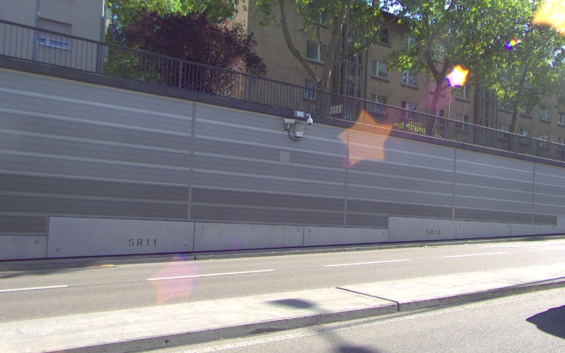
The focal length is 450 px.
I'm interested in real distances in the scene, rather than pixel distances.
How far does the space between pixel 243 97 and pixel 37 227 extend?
7.20 m

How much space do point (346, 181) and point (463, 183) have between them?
667 cm

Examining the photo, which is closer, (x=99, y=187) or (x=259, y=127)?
(x=99, y=187)

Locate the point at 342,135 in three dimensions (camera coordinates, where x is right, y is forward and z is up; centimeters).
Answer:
(227, 1686, 148)

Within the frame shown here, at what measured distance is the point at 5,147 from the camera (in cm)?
1160

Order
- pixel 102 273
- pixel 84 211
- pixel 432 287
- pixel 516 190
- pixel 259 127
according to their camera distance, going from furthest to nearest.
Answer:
pixel 516 190
pixel 259 127
pixel 84 211
pixel 102 273
pixel 432 287

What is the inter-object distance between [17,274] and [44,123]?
13.6ft

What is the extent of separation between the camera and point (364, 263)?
11.0m

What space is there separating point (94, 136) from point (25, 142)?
5.47ft

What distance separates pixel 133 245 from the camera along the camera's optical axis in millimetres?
12950

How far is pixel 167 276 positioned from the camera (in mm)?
9002

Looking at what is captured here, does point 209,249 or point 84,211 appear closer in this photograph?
point 84,211

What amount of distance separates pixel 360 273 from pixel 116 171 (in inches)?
301

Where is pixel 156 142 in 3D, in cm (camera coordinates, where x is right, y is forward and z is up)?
(-377, 1345, 95)

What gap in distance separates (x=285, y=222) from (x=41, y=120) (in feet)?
25.9

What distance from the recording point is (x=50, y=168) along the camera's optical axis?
12059 millimetres

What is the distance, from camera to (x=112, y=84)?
42.4 feet

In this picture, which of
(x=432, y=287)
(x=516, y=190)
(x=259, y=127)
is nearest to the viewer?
(x=432, y=287)

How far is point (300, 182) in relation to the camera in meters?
15.9

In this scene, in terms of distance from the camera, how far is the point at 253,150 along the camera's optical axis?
15.0 metres

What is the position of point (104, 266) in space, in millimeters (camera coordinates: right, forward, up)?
(-4441, 11174, -2156)

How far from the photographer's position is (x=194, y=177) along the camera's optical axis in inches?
551

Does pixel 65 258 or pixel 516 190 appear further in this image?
pixel 516 190
